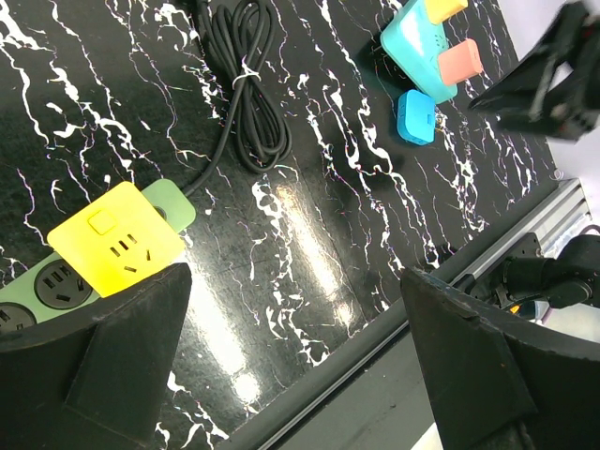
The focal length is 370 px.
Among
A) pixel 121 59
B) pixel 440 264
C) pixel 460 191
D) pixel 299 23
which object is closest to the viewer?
pixel 121 59

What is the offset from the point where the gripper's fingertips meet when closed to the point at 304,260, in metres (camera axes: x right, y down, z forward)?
(0.005, 0.015, 0.246)

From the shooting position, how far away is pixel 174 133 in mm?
340

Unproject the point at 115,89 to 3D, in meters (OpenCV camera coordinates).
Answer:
(-0.163, -0.122, 0.319)

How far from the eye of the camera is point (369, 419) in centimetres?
41.2

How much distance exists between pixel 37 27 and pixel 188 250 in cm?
21.9

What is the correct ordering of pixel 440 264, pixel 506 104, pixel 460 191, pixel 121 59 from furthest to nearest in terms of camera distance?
pixel 460 191, pixel 440 264, pixel 506 104, pixel 121 59

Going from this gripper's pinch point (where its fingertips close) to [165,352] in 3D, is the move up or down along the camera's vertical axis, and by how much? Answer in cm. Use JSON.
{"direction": "down", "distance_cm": 2.2}

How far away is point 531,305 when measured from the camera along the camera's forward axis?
1.860ft

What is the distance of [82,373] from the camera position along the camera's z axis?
0.076 meters

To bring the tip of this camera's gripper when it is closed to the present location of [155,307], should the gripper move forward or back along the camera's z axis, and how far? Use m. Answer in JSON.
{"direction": "back", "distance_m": 0.036}

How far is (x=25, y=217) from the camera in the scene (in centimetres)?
27.9

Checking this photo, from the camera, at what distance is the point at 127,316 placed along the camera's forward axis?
0.312ft

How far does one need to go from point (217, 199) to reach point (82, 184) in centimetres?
11.3

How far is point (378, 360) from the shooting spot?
16.93 inches

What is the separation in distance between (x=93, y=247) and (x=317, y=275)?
23.5cm

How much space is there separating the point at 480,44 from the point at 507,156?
0.188 metres

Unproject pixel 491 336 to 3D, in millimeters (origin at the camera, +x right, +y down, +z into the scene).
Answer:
(43, 24, 82)

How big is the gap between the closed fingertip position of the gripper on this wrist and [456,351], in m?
0.068

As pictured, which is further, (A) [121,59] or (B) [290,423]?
(B) [290,423]

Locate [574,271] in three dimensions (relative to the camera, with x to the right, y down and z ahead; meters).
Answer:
(0.335, 0.053, 0.443)

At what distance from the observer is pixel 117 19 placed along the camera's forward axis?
32.5 centimetres

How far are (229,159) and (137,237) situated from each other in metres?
0.154

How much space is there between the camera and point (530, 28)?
0.630 m

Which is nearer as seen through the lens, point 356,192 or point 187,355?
point 187,355

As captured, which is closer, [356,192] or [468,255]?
[356,192]

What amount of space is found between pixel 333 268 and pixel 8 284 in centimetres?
28.8
